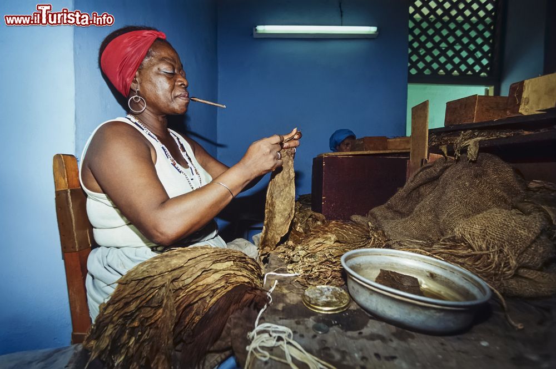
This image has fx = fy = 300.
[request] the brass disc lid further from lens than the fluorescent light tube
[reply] no
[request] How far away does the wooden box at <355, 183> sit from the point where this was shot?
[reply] 1.50 m
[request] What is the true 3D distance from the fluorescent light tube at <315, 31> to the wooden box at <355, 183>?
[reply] 1.50 m
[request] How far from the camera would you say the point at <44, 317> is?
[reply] 1.05 m
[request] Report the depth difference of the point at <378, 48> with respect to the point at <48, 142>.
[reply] 1.59 m
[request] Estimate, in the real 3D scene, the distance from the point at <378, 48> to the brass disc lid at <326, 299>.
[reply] 2.46 m
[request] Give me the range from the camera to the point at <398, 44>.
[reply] 2.61 m
